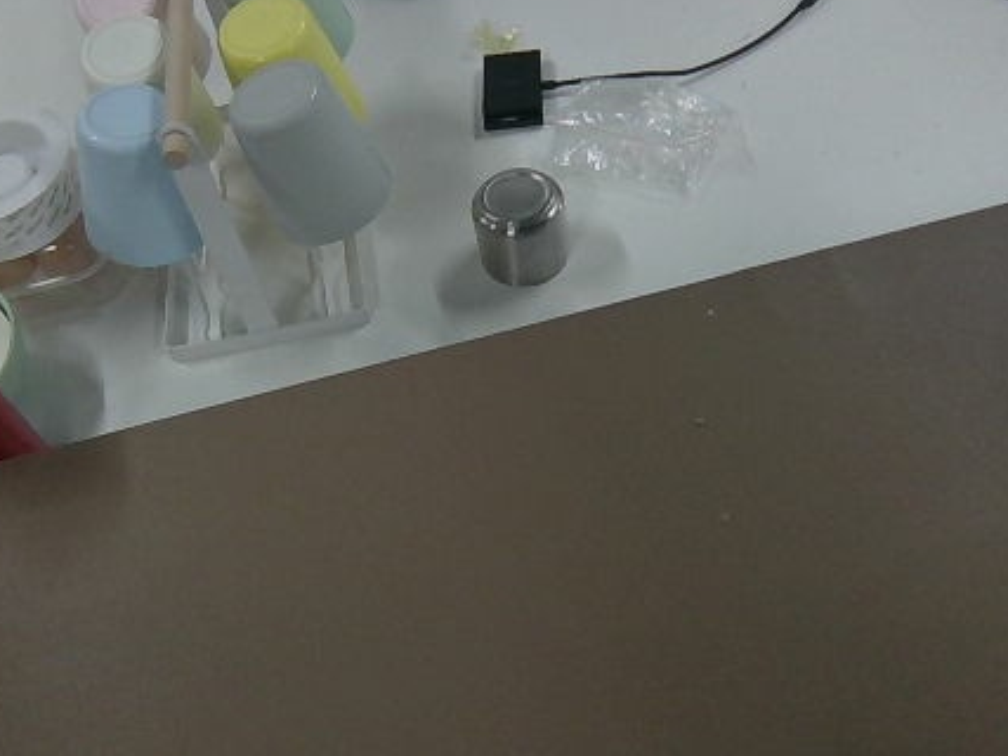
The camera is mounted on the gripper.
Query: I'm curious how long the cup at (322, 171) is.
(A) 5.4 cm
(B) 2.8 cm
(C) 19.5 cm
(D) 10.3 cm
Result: D
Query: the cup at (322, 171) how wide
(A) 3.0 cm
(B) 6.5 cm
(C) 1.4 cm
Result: B
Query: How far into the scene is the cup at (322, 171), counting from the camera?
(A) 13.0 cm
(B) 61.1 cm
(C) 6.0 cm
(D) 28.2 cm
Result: B
